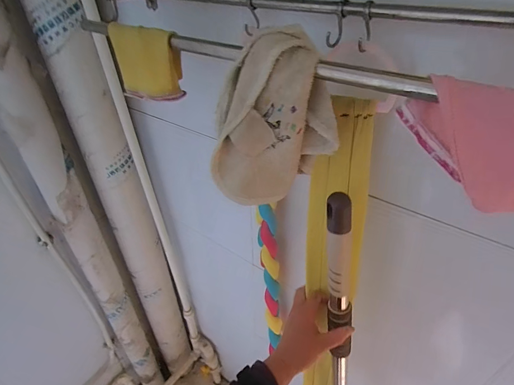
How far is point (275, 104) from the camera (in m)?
0.271
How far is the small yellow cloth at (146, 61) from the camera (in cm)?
39.8
